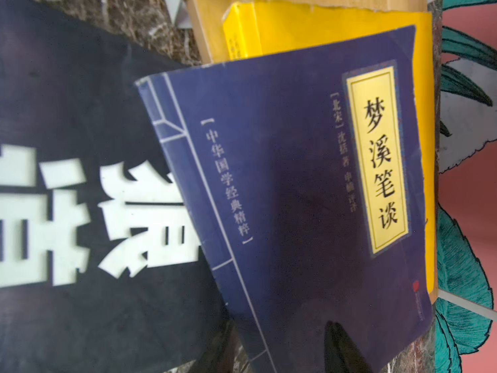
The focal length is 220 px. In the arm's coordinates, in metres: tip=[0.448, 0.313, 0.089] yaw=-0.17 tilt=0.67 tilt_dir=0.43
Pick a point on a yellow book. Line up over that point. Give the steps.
Yellow book: at (264, 27)
Going straight down, the gripper lands at: (261, 321)
Error right in the image ≈ 0.005 m
Error up in the image ≈ 0.122 m
Image right, in the arm's axes = (cos(yaw), sin(yaw)) = (cos(-0.17), sin(-0.17)) = (0.986, -0.169)
Image up, in the arm's axes = (-sin(yaw), cos(yaw)) = (0.169, 0.986)
Move = error right · image right + error up · image up = 0.005 · (0.986, -0.169) + 0.122 · (0.169, 0.986) = (0.026, 0.119) m
Target = tip + move = (0.448, 0.313) + (0.026, 0.119) = (0.474, 0.432) m
Length of the move = √(0.026² + 0.119²) = 0.122 m
Already lined up (within 0.02 m)? 0.122 ≥ 0.02, so no
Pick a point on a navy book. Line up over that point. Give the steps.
Navy book: at (288, 134)
Going straight down, the gripper lands at: (261, 321)
Error right in the image ≈ 0.012 m
Error up in the image ≈ 0.079 m
Image right, in the arm's axes = (cos(yaw), sin(yaw)) = (cos(-0.17), sin(-0.17)) = (0.986, -0.169)
Image up, in the arm's axes = (-sin(yaw), cos(yaw)) = (0.169, 0.986)
Move = error right · image right + error up · image up = 0.012 · (0.986, -0.169) + 0.079 · (0.169, 0.986) = (0.025, 0.076) m
Target = tip + move = (0.448, 0.313) + (0.025, 0.076) = (0.473, 0.389) m
Length of the move = √(0.025² + 0.076²) = 0.080 m
Already lined up (within 0.02 m)? 0.080 ≥ 0.02, so no
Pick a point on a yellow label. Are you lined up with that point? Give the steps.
Yellow label: at (371, 88)
Going straight down, the gripper lands at: (261, 321)
Error right in the image ≈ 0.060 m
Error up in the image ≈ 0.105 m
Image right, in the arm's axes = (cos(yaw), sin(yaw)) = (cos(-0.17), sin(-0.17)) = (0.986, -0.169)
Image up, in the arm's axes = (-sin(yaw), cos(yaw)) = (0.169, 0.986)
Move = error right · image right + error up · image up = 0.060 · (0.986, -0.169) + 0.105 · (0.169, 0.986) = (0.077, 0.093) m
Target = tip + move = (0.448, 0.313) + (0.077, 0.093) = (0.525, 0.406) m
Length of the move = √(0.077² + 0.093²) = 0.121 m
Lined up (within 0.02 m)? 0.121 ≥ 0.02, so no
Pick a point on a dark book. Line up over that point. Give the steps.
Dark book: at (93, 305)
Going straight down, the gripper lands at: (261, 321)
Error right in the image ≈ -0.063 m
Error up in the image ≈ 0.012 m
Image right, in the arm's axes = (cos(yaw), sin(yaw)) = (cos(-0.17), sin(-0.17)) = (0.986, -0.169)
Image up, in the arm's axes = (-sin(yaw), cos(yaw)) = (0.169, 0.986)
Move = error right · image right + error up · image up = -0.063 · (0.986, -0.169) + 0.012 · (0.169, 0.986) = (-0.060, 0.022) m
Target = tip + move = (0.448, 0.313) + (-0.060, 0.022) = (0.388, 0.335) m
Length of the move = √((-0.060)² + 0.022²) = 0.064 m
Already lined up (within 0.02 m)? 0.064 ≥ 0.02, so no
